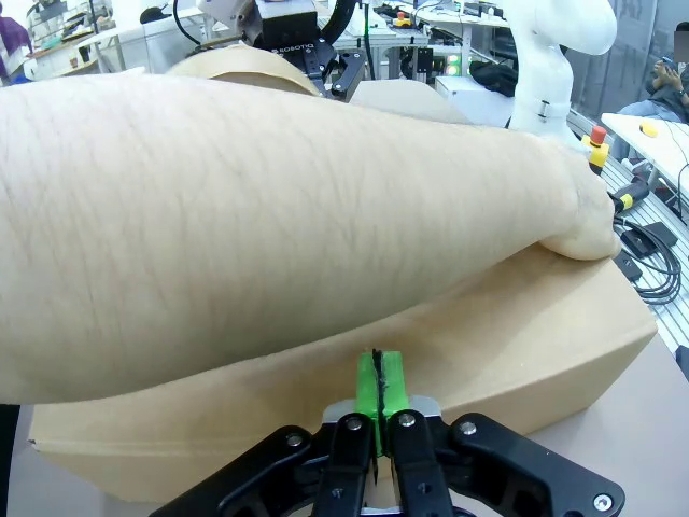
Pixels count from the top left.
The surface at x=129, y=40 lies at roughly 261 cm from the camera.
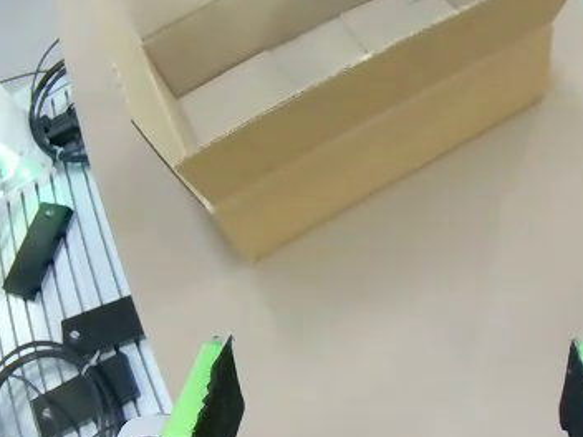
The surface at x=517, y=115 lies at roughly 58 cm from the camera.
